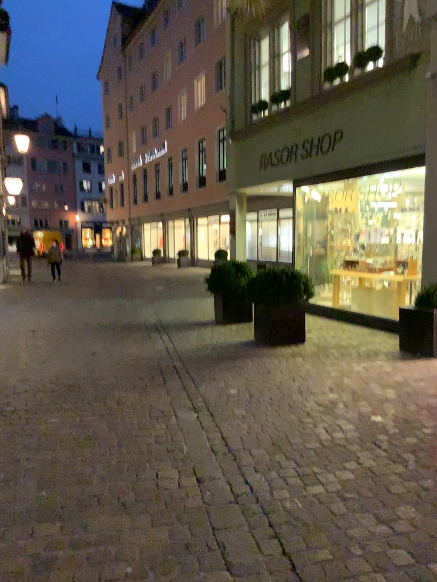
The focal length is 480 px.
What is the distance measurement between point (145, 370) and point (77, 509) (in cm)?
249

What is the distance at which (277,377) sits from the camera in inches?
178

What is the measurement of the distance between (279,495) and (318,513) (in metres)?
0.23

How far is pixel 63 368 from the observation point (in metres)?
4.79

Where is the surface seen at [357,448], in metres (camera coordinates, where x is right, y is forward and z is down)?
(0.87, 2.99, 1.01)

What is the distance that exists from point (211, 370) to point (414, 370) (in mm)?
1962

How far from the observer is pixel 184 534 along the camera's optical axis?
83.8 inches

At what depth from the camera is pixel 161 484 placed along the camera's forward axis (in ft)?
8.38

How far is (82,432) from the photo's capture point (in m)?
3.21

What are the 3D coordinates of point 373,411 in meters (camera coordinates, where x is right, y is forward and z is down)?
(1.16, 3.59, 0.95)

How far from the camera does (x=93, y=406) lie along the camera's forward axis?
3.71 meters

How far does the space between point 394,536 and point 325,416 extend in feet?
4.71

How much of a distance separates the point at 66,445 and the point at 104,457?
1.02 feet

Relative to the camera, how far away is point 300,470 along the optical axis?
107 inches

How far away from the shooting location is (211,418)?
3.53 m

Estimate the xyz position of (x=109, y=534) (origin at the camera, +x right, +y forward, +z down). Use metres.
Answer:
(-0.47, 2.11, 1.09)

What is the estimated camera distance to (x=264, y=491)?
2.50m
